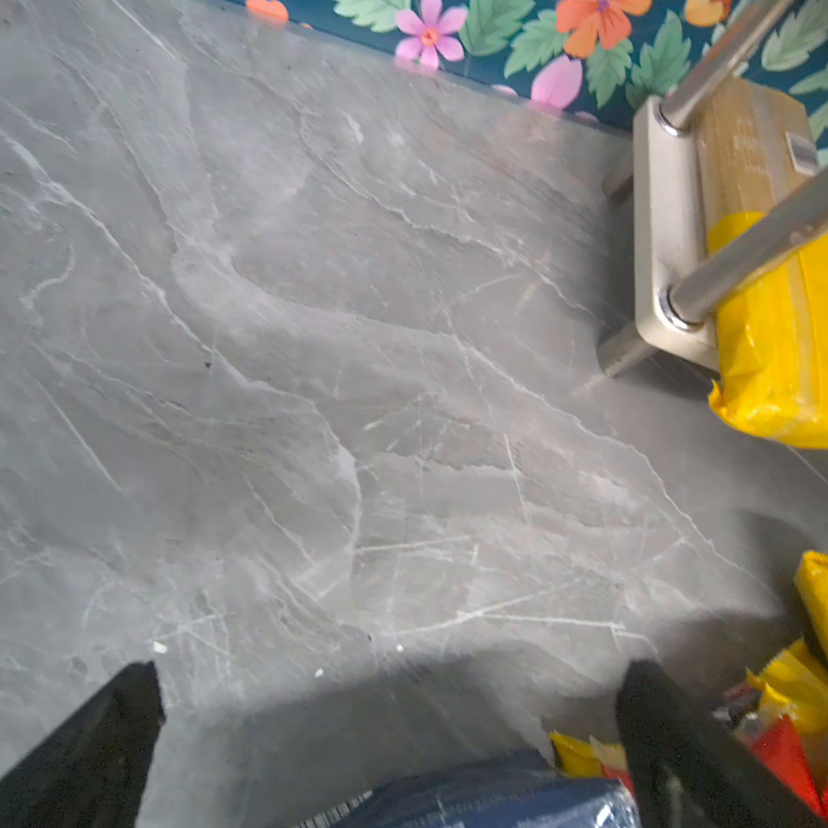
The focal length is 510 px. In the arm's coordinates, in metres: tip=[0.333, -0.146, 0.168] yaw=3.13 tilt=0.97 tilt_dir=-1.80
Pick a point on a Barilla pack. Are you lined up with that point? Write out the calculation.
Barilla pack: at (469, 809)
Going straight down, the gripper lands at: (297, 680)
Gap right in the image ≈ 0.054 m
Gap up in the image ≈ -0.037 m
Image right, in the arm's axes = (cos(yaw), sin(yaw)) = (cos(3.13), sin(3.13)) = (-1.000, 0.012)
Image up, in the arm's axes = (-sin(yaw), cos(yaw)) = (-0.012, -1.000)
Move = gap right · image right + gap up · image up = 0.054 · (-1.000, 0.012) + (-0.037) · (-0.012, -1.000) = (-0.054, 0.038) m
Target = tip + move = (0.333, -0.146) + (-0.054, 0.038) = (0.279, -0.108) m
Distance to move = √((-0.054)² + 0.038²) = 0.066 m
Lined up (within 0.02 m)? 0.066 ≥ 0.02, so no
